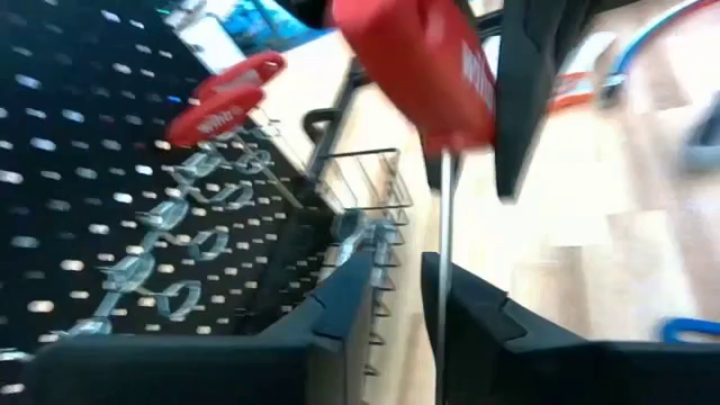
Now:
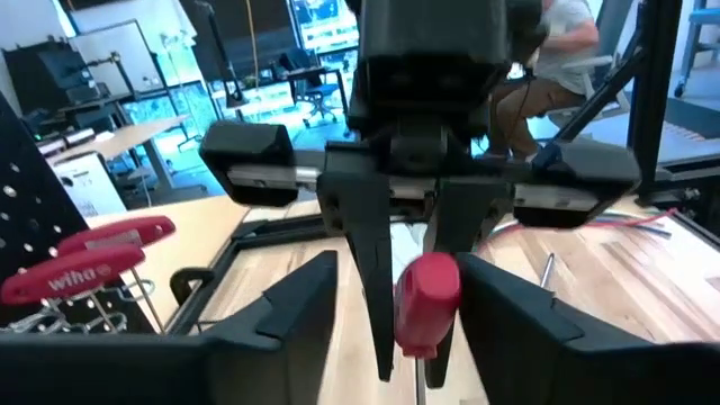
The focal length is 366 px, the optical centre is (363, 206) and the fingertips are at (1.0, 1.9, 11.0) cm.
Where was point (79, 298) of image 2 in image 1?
[227, 138]
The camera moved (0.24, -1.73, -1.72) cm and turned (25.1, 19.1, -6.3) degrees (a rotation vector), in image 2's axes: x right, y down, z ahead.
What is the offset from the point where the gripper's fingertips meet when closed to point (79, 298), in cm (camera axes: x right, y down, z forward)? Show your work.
Same point in image 1: (227, 138)
Lens distortion: small, but the parallax is too slight for a reliable depth
Estimated depth ≈ 26.2 cm
Right of the camera ≈ -20.7 cm
Down from the camera ≈ 6.7 cm
Offset = (right, down, depth) - fingertips = (-20.7, 6.7, 26.2) - (1.0, 1.9, 11.0) = (-21.7, 4.8, 15.2) cm
Between the fingers? no
